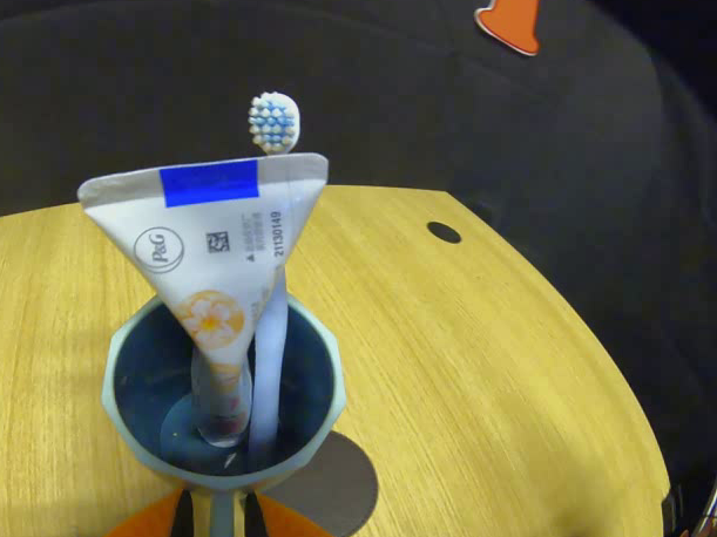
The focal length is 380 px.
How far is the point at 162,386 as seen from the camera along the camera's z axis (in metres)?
0.15

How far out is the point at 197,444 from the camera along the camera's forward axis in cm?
15.0

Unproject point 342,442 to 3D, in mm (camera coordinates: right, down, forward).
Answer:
(-4, 122, 215)

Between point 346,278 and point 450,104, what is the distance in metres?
0.36

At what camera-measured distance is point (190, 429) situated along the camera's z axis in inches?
6.10

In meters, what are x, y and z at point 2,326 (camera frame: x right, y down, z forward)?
(-0.262, 0.038, 0.185)

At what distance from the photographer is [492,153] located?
597 millimetres

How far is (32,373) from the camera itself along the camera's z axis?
16.8 centimetres

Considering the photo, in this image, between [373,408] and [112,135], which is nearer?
[373,408]

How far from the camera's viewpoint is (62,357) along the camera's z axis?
0.617 ft

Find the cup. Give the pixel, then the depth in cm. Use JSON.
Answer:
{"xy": [167, 405], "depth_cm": 15.6}

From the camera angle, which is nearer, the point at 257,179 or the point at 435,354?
the point at 257,179

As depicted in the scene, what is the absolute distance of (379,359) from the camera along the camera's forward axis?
283mm

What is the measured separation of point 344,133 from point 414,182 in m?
0.15

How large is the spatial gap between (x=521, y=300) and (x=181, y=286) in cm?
43.4

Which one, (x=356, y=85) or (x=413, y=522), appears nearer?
(x=413, y=522)

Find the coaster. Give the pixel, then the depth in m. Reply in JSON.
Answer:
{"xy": [333, 487], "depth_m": 0.189}

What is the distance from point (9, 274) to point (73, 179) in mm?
162

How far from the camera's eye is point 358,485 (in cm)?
19.5
